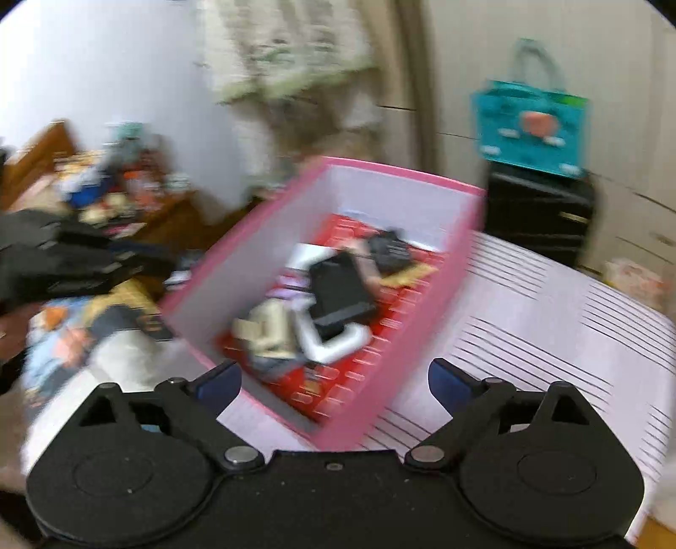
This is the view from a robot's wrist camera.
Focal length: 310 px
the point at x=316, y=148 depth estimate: 120 cm
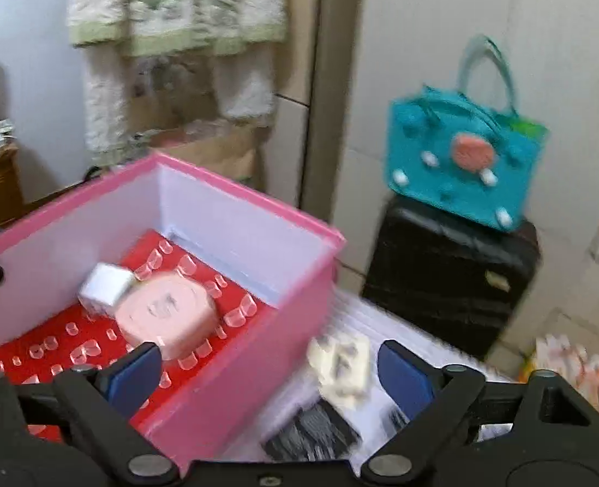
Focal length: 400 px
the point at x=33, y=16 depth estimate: 105 cm
